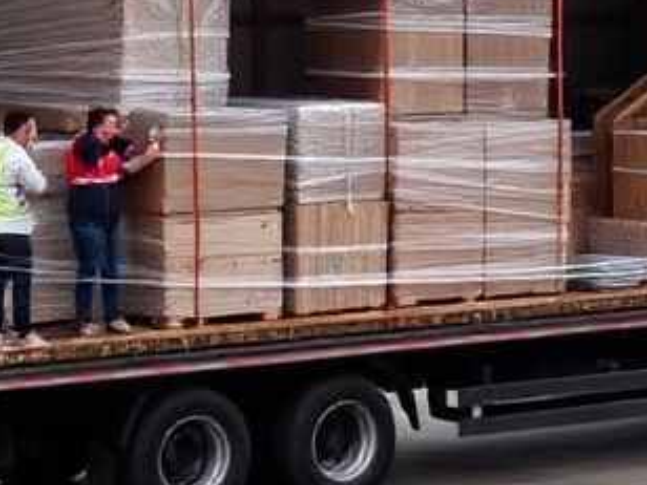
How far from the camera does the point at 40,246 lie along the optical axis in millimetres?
14055

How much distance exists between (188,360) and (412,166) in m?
2.06

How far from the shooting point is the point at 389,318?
14765 millimetres

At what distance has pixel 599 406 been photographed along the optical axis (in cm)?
1601

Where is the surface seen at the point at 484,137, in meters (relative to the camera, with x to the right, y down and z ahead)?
(0.95, -0.62, 15.41)

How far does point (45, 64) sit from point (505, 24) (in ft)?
9.78

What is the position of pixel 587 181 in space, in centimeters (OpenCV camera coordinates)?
(171, -40, 1685)

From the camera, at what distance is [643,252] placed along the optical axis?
1633 cm

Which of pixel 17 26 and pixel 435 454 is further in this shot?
pixel 435 454

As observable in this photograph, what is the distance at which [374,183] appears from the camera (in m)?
15.0

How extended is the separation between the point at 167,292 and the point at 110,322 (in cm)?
34

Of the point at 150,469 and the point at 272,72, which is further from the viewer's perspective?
the point at 272,72

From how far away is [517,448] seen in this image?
56.8 ft

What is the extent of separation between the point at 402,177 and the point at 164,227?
1716 mm

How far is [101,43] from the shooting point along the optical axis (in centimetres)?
1417

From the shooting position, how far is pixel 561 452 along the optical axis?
17.1 metres

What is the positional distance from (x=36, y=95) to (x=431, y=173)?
7.87 feet

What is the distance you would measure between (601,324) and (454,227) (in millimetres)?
1173

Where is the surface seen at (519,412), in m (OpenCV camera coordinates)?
(1.19, 1.03, 15.70)

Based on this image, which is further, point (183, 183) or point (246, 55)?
point (246, 55)

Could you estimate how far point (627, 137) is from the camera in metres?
16.6
